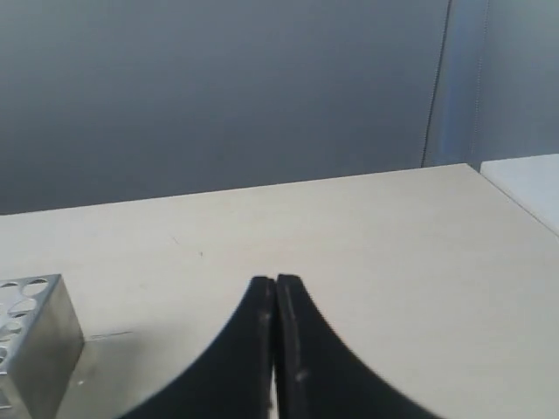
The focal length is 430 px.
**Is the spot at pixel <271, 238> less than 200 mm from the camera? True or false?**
False.

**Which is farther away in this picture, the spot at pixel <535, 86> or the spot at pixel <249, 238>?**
The spot at pixel <535, 86>.

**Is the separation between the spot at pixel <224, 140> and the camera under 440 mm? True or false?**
False.

